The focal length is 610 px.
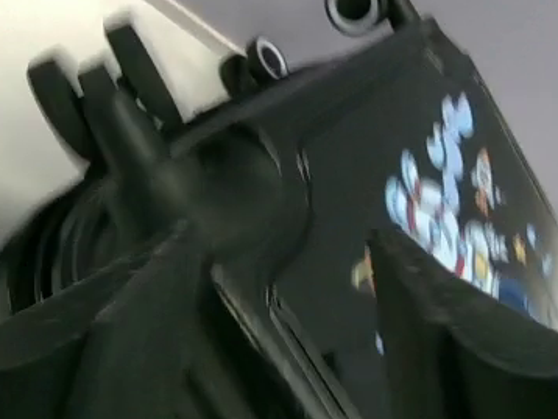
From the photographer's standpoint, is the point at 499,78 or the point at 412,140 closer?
the point at 412,140

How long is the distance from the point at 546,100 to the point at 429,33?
1.129ft

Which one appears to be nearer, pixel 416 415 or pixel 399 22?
pixel 416 415

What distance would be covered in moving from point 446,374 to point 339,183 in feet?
0.724

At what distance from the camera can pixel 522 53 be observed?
63.6cm

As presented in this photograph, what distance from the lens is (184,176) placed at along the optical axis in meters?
0.240

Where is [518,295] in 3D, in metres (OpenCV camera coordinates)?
(0.157, 0.056, 0.397)

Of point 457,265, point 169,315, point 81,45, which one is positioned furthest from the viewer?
point 81,45

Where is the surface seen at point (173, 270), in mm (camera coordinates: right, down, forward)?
(-21, 12, 125)

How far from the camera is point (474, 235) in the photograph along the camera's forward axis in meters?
0.378

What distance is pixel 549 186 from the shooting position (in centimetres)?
84.2

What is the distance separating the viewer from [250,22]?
2.112 ft

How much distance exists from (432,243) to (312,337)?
0.386ft

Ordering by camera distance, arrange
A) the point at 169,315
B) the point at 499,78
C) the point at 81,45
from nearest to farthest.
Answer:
1. the point at 169,315
2. the point at 81,45
3. the point at 499,78

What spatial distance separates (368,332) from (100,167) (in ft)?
0.449

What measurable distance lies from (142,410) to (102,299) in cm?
2.2

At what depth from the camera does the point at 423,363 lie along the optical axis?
87 mm

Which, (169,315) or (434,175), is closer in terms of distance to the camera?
(169,315)

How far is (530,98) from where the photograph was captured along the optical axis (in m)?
0.696

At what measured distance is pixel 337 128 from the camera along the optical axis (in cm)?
30.2

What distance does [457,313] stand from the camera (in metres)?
0.088

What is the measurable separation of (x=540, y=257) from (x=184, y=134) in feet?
1.021

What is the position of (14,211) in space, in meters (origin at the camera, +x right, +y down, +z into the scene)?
(-0.174, 0.000, 0.411)
